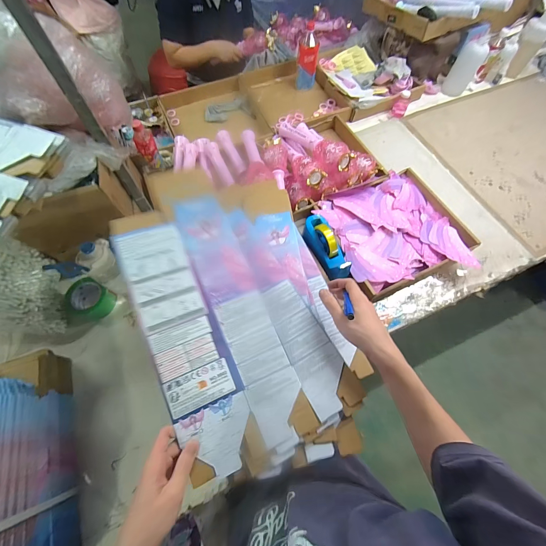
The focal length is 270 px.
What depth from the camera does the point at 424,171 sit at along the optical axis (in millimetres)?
1030

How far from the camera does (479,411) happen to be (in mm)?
1414

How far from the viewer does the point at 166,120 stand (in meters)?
1.12

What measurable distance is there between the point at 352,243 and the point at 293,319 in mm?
441

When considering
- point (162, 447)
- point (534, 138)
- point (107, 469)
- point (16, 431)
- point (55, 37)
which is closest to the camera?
point (162, 447)

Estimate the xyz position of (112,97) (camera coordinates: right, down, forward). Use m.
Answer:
(-0.379, -0.414, 0.629)

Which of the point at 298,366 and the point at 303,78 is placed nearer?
the point at 298,366

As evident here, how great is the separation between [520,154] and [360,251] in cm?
91.1

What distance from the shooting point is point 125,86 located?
1683 millimetres

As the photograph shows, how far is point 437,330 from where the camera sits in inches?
62.31

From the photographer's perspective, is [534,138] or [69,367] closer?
[69,367]

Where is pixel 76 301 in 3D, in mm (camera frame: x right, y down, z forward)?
(-554, 81, 749)

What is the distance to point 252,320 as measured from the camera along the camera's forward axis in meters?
0.43

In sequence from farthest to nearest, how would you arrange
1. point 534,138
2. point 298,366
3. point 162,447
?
point 534,138, point 298,366, point 162,447

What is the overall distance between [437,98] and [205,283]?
4.801ft

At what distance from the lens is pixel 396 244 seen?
0.78 metres

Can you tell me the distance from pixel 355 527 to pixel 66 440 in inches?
27.25

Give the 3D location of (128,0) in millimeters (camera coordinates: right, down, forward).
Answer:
(-851, -1609, 1569)

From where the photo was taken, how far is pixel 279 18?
2.01 meters

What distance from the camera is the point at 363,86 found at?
117.3 centimetres

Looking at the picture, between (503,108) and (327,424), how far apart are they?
156.5 centimetres

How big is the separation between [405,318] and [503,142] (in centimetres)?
95.5

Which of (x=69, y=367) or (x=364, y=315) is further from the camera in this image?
(x=69, y=367)
